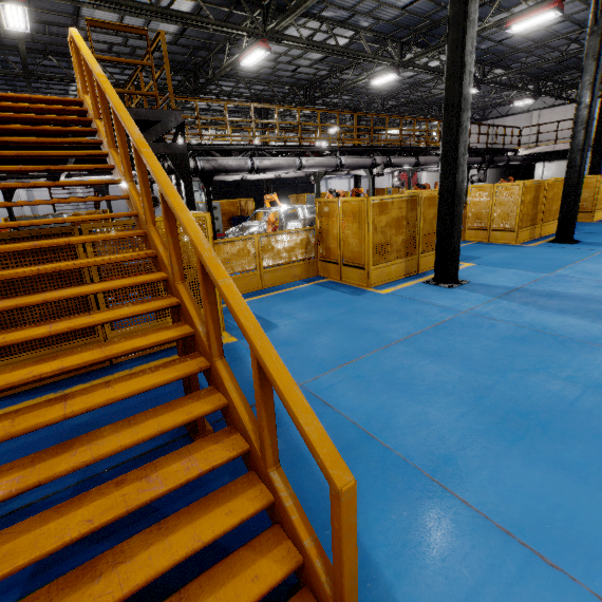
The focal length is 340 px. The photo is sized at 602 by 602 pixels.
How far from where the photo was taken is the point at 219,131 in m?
33.2

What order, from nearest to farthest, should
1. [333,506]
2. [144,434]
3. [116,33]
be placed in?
[333,506], [144,434], [116,33]

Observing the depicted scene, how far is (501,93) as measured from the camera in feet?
86.7

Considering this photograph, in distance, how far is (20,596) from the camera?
2.28 meters

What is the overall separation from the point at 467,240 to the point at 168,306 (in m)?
14.4

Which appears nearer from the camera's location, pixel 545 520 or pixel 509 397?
pixel 545 520

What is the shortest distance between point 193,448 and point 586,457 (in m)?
3.48

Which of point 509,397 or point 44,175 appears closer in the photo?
point 509,397

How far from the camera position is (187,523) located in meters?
2.09

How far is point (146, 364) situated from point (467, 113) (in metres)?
8.29

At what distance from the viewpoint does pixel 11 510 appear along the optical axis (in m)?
2.91

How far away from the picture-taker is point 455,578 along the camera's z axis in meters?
2.34

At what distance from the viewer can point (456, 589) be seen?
89.4 inches

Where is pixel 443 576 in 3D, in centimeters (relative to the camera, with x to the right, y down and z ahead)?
(93, 181, 235)

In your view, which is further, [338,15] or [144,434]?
[338,15]

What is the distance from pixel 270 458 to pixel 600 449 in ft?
10.5

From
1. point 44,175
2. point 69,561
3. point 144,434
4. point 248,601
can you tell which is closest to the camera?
point 248,601

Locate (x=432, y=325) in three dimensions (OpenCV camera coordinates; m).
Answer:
(2.36, 0.44, 6.25)

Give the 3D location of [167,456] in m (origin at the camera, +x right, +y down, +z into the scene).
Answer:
(-0.93, 1.08, 2.35)

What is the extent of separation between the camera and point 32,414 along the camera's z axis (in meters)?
2.20

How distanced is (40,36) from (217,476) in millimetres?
18407

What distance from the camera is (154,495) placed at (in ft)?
6.76

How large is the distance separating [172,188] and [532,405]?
4442 mm
